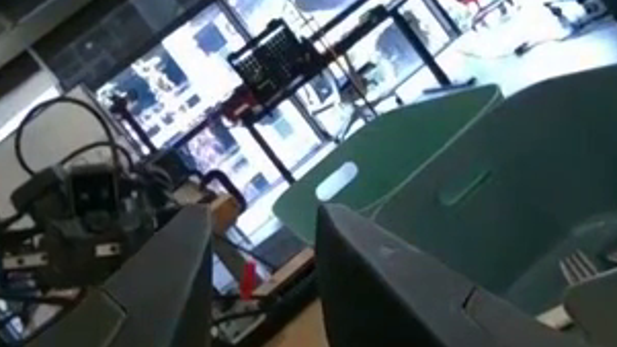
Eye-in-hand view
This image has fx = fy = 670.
Between point 304,79 and point 25,85, what's the distance?
(1) 4.52m (2) 1.83m (3) 2.87m (4) 7.12m
(2)
In terms of depth, which comes first from the camera: point 25,85 or point 392,251?
(1) point 392,251 (2) point 25,85
(1)
Is point 326,56 less than 2.2m from the camera?
(1) No (2) Yes
(1)
